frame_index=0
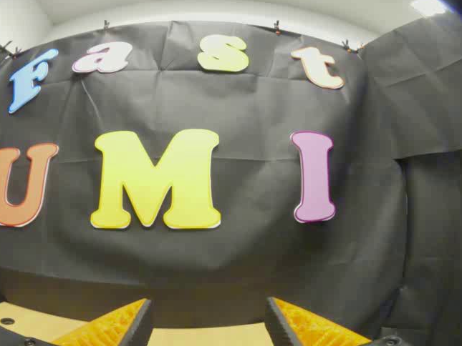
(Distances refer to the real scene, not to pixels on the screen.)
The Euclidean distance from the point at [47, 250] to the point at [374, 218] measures 1.12 m.
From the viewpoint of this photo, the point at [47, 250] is 0.46 m away.
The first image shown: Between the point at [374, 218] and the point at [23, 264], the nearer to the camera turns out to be the point at [23, 264].
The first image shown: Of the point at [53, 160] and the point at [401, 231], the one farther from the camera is the point at [401, 231].
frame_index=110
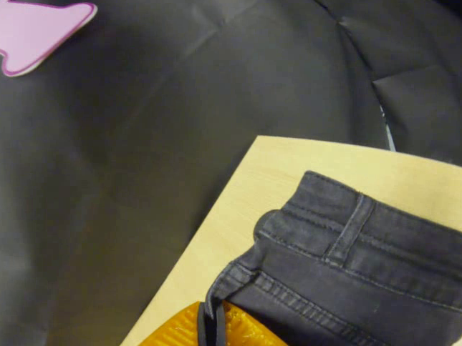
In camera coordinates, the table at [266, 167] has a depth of 0.38 m.
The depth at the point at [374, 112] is 0.53 m.
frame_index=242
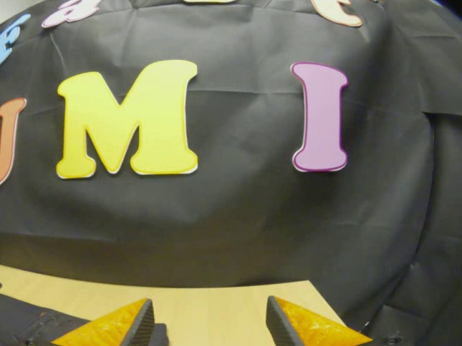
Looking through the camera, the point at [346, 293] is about 0.63 m away.
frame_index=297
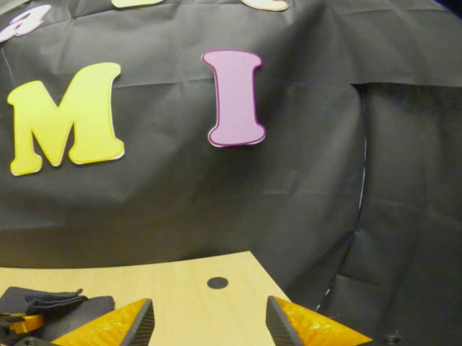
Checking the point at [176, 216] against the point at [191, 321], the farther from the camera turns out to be the point at [176, 216].
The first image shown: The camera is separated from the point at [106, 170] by 0.59 m.
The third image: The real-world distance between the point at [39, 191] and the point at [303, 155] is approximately 0.77 m.
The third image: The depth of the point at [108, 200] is 0.54 m.
